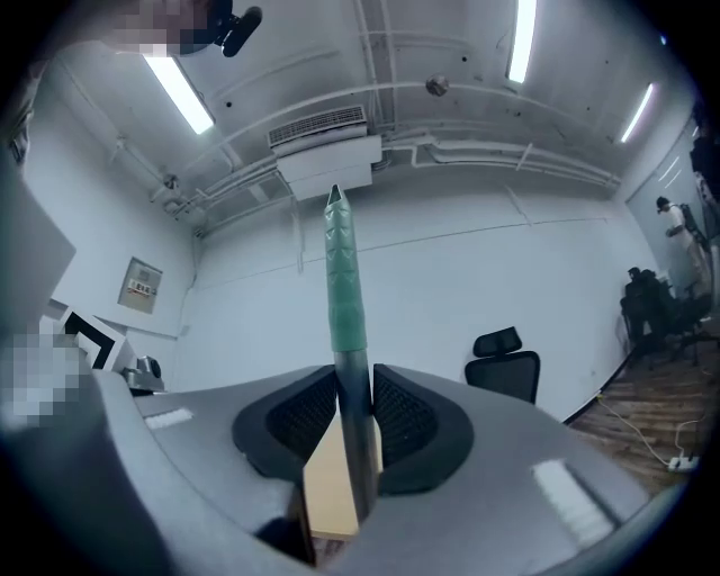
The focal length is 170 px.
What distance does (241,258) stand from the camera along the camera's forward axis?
6.035 ft

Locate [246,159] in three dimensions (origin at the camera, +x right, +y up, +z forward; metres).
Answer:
(-1.228, 1.411, 1.485)

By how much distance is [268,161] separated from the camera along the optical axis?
4.827ft

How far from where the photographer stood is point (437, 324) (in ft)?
4.133

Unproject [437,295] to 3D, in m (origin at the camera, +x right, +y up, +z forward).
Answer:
(0.687, -0.102, 1.342)

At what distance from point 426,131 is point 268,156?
164.3cm

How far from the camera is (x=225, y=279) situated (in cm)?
177.0

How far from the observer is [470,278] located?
1341 mm

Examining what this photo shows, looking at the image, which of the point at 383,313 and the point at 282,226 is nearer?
the point at 383,313

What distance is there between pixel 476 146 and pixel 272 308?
251.2 centimetres

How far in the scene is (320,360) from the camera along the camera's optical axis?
1.294 meters

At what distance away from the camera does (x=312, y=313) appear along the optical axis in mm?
1455

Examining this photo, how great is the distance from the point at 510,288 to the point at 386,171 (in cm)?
196.2

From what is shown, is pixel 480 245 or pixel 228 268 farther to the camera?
pixel 228 268

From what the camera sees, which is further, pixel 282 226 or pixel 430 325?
pixel 282 226

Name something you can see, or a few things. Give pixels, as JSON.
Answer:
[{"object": "green grip", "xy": [343, 294]}]

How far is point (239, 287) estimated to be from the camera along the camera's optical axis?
5.554 ft

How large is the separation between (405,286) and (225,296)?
194.4 cm
